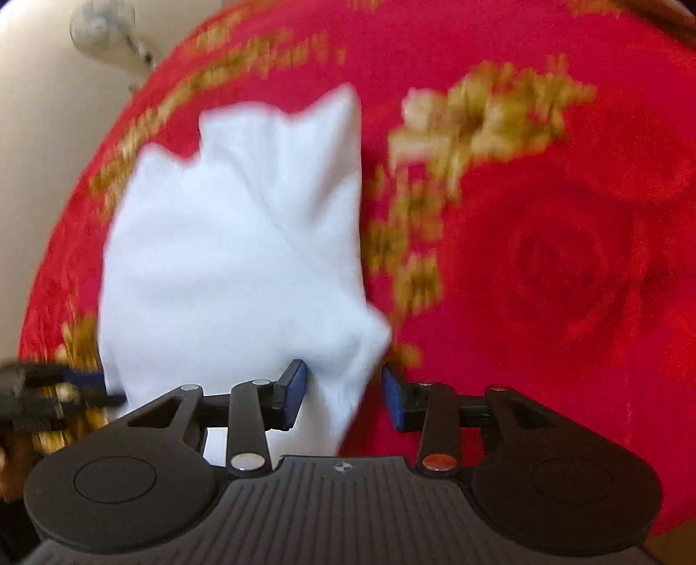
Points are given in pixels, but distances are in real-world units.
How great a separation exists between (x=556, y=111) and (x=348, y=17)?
427 mm

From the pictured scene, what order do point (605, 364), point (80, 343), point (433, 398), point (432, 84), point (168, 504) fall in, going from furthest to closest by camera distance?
point (80, 343) > point (432, 84) > point (605, 364) > point (433, 398) > point (168, 504)

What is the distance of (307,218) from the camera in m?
0.186

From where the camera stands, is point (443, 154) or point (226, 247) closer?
point (226, 247)

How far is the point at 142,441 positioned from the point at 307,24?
0.679 metres

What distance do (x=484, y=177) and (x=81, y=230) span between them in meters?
0.607

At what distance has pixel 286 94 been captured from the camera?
1.107ft

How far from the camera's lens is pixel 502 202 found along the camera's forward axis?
0.188 m

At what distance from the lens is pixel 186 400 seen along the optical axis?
78mm

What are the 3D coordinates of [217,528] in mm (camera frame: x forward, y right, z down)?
(38, -19, 37)

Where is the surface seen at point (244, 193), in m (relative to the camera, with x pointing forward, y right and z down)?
(0.204, -0.066, -0.065)

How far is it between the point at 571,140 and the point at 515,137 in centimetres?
4.9

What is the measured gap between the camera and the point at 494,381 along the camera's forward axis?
155mm

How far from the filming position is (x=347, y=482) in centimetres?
5.2

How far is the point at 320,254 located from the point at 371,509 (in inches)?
5.77

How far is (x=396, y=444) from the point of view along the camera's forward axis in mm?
157

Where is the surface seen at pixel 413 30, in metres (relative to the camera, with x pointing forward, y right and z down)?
(0.329, 0.093, -0.352)

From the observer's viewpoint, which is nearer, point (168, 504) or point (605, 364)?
point (168, 504)

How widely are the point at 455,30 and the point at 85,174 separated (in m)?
0.865

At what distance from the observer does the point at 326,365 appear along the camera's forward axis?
5.76 inches

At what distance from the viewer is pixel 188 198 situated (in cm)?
21.9

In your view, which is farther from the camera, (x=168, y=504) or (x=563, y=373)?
(x=563, y=373)

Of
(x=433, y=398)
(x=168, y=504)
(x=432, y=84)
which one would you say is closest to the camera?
(x=168, y=504)
